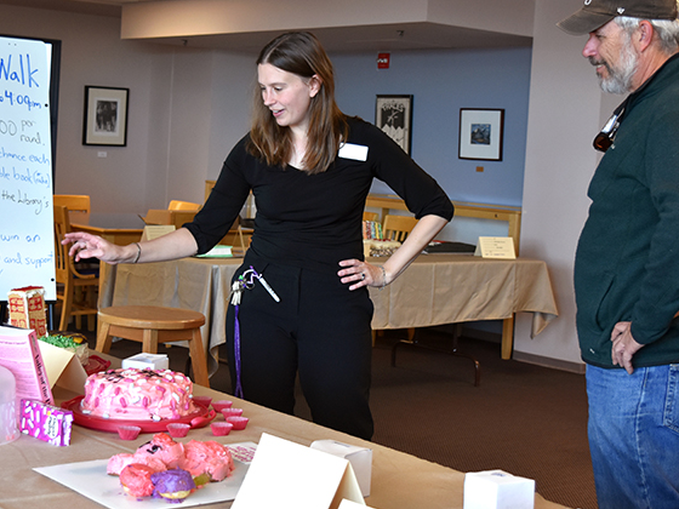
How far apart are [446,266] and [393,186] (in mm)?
3362

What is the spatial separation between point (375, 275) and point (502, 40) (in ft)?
16.8

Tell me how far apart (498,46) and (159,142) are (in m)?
4.12

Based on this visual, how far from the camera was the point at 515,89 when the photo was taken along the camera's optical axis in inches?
294

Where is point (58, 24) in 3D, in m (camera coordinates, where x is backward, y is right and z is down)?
(-9.44, -2.81, -2.30)

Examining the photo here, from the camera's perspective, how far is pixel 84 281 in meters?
6.26

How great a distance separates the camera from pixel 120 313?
3621 millimetres

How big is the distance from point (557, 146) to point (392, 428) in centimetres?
264

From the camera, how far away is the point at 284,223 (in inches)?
89.7

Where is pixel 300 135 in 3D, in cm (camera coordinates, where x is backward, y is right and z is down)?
(-228, -9, -29)

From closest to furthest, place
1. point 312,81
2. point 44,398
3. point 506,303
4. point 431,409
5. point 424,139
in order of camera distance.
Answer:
point 44,398
point 312,81
point 431,409
point 506,303
point 424,139

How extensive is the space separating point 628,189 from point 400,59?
6.69 m

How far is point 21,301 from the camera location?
1.88m

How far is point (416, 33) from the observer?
22.7 ft

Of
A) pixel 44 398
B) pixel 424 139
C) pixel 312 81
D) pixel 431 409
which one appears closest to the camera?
pixel 44 398

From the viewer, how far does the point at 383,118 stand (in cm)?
850

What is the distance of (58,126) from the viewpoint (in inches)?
374

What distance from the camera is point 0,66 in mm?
2424

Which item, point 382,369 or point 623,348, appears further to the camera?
point 382,369

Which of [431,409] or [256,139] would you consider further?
[431,409]

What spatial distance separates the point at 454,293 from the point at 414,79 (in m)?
3.02

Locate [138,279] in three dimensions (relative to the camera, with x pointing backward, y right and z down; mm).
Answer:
(-5014, -1062, 131)
